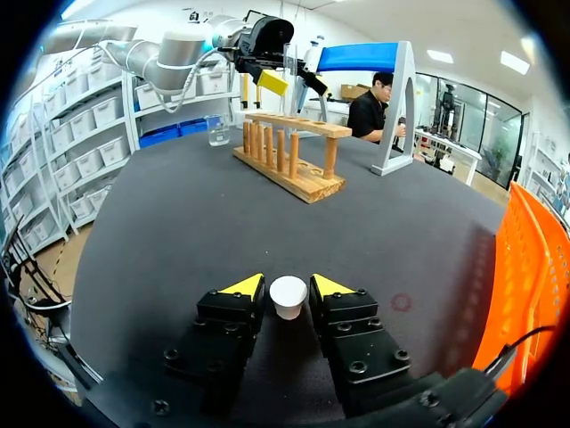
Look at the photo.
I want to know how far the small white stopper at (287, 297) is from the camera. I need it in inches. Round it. Depth: 4 in.
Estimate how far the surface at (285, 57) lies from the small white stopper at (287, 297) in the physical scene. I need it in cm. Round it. About 32 cm, straight-line.
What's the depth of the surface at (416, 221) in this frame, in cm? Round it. Roughly 19 cm.
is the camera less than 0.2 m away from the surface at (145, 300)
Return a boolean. True
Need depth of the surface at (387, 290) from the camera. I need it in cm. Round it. The camera is 12 cm from the surface at (387, 290).
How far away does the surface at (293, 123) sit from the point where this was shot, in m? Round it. That's 0.24 m.
